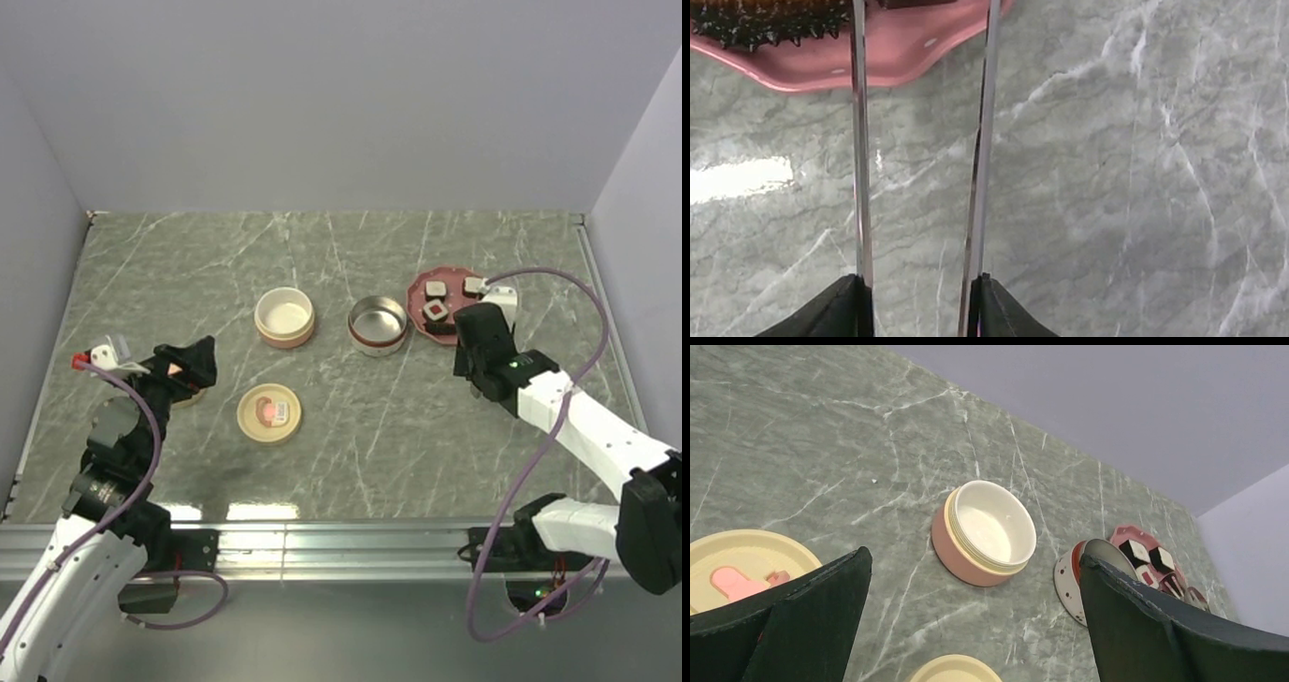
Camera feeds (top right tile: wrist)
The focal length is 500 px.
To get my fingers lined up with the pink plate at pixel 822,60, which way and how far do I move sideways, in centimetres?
left: 5
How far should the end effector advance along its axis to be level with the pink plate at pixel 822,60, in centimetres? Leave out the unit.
12
